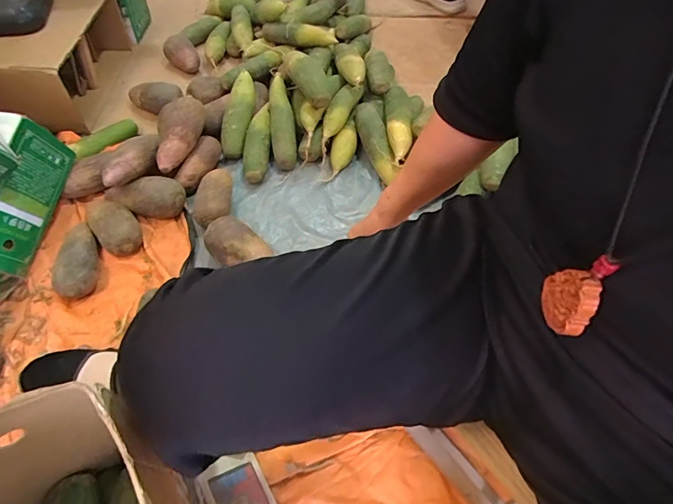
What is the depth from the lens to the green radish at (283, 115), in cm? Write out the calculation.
Opposite edges: (278, 72), (284, 171)
True span across the view ≈ 21.6 cm
Span in the image = √((284 - 278)² + (171 - 72)²) = 99 px
Focal length ≈ 410 px
Distance from the camera = focal length × true span / span in the image = 410 × 21.6 / 99 = 89.5 cm
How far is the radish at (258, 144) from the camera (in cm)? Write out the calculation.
Opposite edges: (261, 107), (255, 184)
True span across the view ≈ 17.2 cm
Span in the image = √((261 - 255)² + (184 - 107)²) = 77 px
Distance from the camera = focal length × true span / span in the image = 410 × 17.2 / 77 = 91.6 cm
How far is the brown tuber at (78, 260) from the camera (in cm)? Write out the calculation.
Opposite edges: (88, 226), (61, 297)
True span across the view ≈ 13.6 cm
Span in the image = √((88 - 61)² + (297 - 226)²) = 76 px
Distance from the camera = focal length × true span / span in the image = 410 × 13.6 / 76 = 73.4 cm
